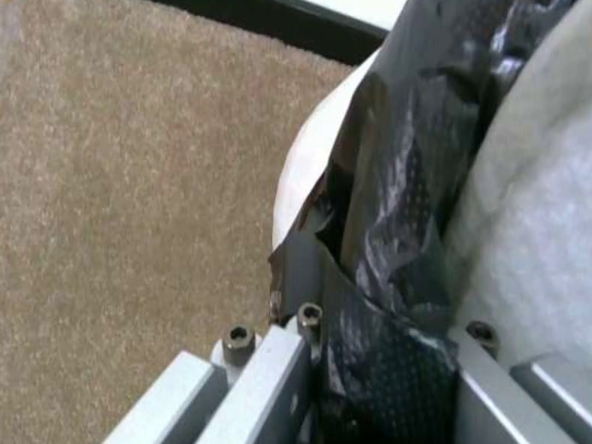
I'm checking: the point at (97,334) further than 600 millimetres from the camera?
Nope
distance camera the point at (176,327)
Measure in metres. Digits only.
0.355
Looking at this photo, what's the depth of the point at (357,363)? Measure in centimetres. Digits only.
8.2
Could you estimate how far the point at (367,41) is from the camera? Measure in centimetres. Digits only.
43.7
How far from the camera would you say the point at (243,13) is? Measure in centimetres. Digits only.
41.9
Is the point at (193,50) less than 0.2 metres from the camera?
Nope
